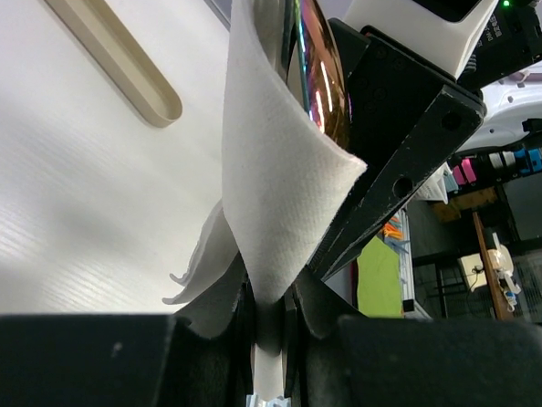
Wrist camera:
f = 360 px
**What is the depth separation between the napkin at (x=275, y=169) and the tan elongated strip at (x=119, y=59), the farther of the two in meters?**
0.311

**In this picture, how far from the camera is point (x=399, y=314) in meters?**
0.745

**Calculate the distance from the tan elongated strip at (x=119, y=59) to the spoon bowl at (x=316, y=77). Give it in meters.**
0.370

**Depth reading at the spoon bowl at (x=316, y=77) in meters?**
0.073

